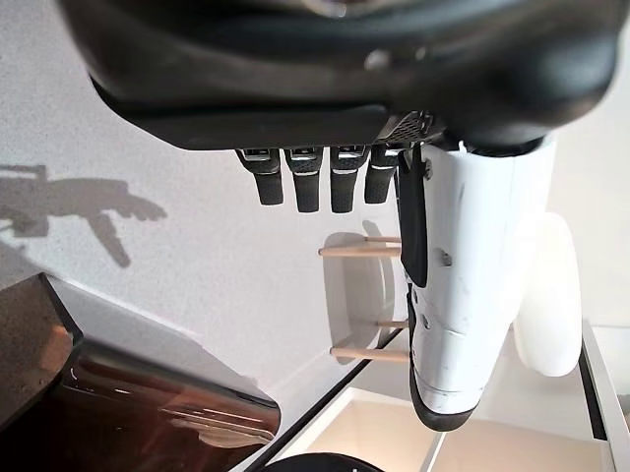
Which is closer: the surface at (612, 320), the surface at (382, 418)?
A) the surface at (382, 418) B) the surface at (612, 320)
A)
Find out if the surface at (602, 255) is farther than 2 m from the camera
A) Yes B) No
B)
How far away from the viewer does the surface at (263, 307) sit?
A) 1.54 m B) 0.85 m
B)
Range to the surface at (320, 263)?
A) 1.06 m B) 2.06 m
A)
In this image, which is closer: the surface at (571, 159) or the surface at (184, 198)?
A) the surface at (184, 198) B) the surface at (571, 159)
A)
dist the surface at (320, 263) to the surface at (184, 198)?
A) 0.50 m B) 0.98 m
A)
